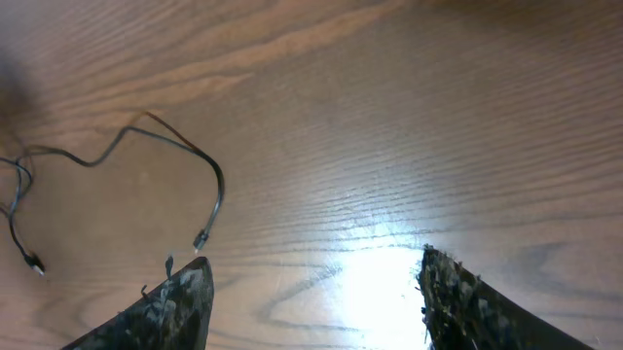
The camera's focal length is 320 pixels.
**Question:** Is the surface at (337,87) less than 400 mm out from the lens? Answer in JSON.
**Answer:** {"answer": true}

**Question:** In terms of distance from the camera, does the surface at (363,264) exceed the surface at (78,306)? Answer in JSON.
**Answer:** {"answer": false}

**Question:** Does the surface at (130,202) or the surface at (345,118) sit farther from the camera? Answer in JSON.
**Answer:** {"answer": "surface at (130,202)"}

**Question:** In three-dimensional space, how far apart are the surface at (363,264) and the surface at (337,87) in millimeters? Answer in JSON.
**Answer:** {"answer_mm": 149}

